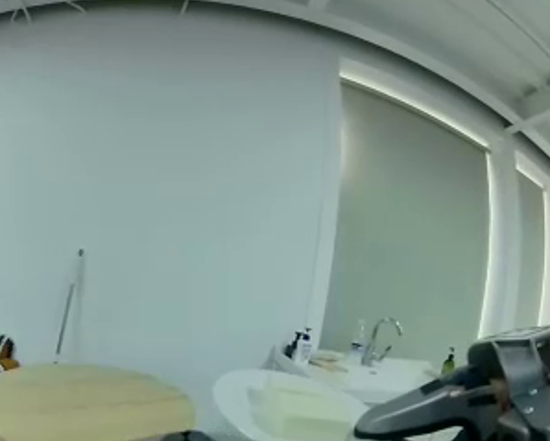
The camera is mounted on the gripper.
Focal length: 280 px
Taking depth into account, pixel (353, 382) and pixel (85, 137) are 1.70 m apart.
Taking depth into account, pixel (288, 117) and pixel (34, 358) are 1.86 m apart.
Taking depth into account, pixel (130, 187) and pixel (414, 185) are 1.74 m apart.
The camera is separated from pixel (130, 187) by 1.24 m.
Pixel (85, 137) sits 1.23 m from the camera.
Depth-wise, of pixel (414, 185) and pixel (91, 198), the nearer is pixel (91, 198).
